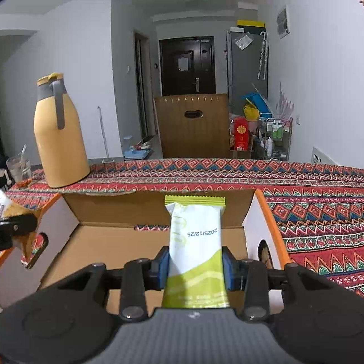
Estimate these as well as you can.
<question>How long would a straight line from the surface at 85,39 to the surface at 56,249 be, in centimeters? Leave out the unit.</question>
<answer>295</answer>
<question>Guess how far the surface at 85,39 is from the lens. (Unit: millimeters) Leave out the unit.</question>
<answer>2089</answer>
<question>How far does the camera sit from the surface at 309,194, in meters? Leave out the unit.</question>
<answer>0.39</answer>
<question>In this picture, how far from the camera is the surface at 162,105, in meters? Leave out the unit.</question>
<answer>1.03</answer>
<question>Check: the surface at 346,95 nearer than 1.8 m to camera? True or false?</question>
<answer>True.</answer>
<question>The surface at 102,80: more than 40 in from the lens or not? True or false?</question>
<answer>True.</answer>
